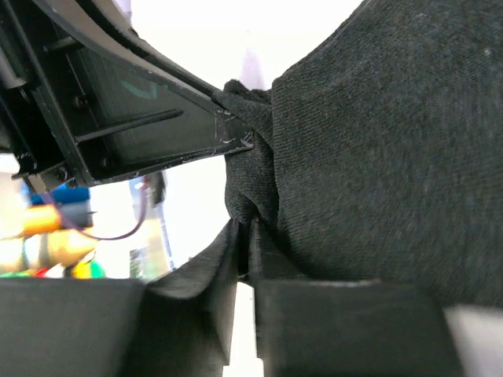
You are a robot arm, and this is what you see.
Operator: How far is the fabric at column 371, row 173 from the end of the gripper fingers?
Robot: My estimate: 7.1 centimeters.
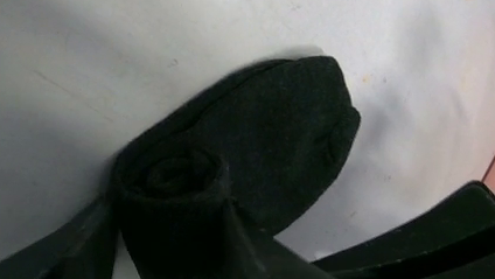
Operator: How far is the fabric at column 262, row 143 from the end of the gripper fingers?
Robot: My estimate: 5.1 centimeters.
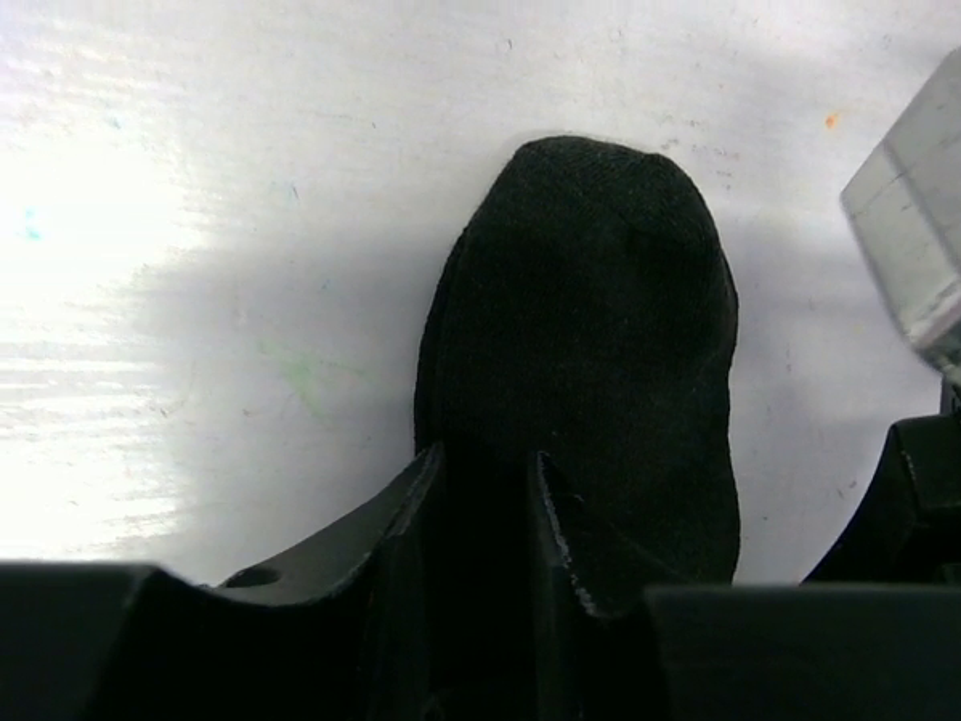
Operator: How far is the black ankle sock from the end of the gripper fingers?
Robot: My estimate: 4.1 centimeters.
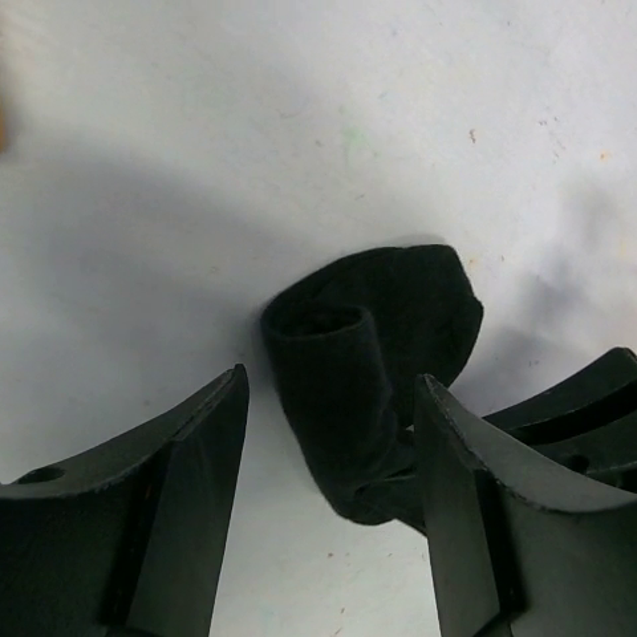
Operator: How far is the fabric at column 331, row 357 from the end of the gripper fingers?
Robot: My estimate: 2.7 centimeters.
